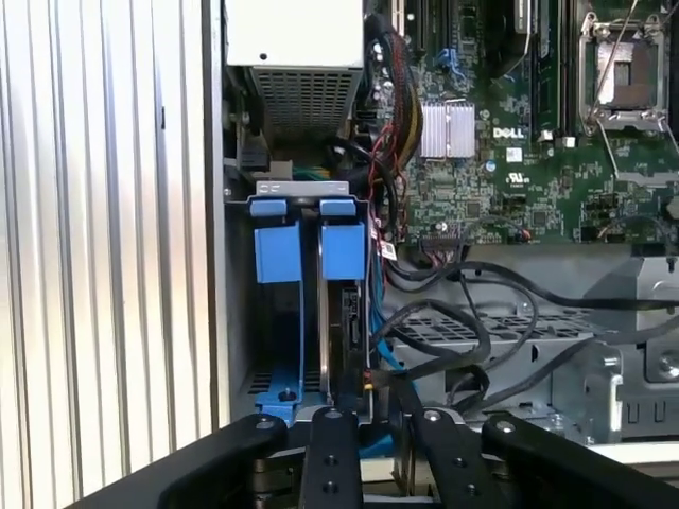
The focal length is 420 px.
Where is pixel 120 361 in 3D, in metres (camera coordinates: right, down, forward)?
(-0.176, 0.081, 0.336)

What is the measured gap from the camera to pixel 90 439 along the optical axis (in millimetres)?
333

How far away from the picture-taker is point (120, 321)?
0.335 metres

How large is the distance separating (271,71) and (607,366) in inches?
8.87

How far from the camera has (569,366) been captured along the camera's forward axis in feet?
0.845

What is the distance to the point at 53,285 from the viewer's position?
0.328 m

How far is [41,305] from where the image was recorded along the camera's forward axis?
1.073 feet

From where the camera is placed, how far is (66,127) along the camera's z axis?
1.073ft

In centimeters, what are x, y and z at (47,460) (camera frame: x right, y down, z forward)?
(-23.1, 15.9, 33.0)

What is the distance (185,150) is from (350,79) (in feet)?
0.614

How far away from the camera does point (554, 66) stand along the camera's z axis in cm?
32.4

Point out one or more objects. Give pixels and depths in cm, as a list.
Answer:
- disk (348, 317): 20.9 cm

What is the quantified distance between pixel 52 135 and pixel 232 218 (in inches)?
8.93

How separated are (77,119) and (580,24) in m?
0.419

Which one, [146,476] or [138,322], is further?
[138,322]

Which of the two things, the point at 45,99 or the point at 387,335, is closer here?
the point at 387,335

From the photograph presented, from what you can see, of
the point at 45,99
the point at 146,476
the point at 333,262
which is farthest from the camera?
the point at 45,99

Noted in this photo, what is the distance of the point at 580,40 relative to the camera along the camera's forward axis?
0.348 metres
